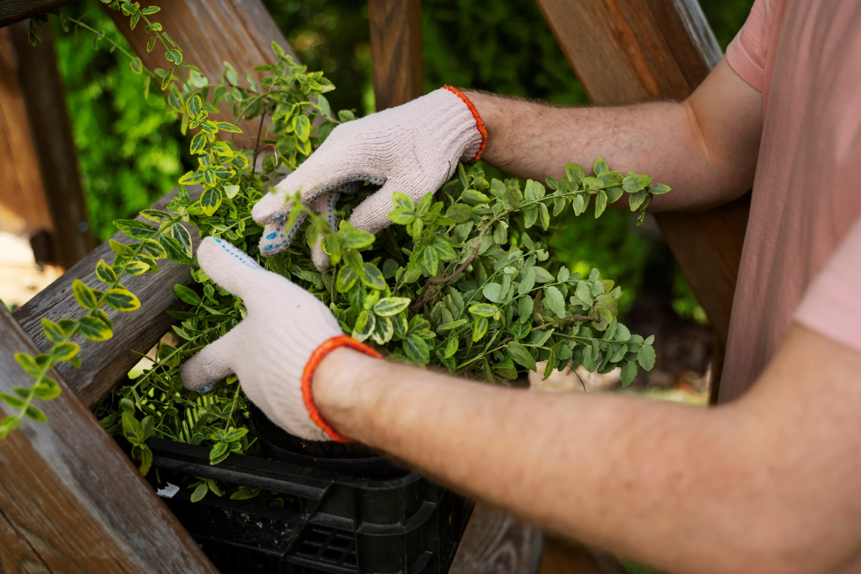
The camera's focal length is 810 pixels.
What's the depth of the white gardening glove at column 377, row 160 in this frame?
67.3 cm.
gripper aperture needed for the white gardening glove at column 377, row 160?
9.1 cm.
